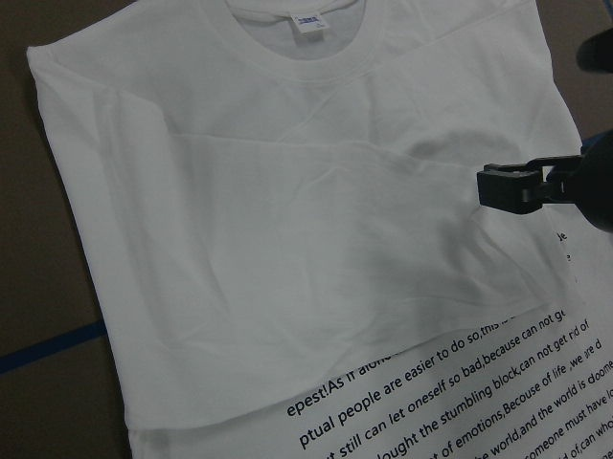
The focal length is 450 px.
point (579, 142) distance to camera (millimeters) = 454
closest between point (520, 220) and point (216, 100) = point (216, 100)
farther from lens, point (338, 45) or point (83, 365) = point (338, 45)
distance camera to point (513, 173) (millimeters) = 313
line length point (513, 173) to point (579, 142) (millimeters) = 200
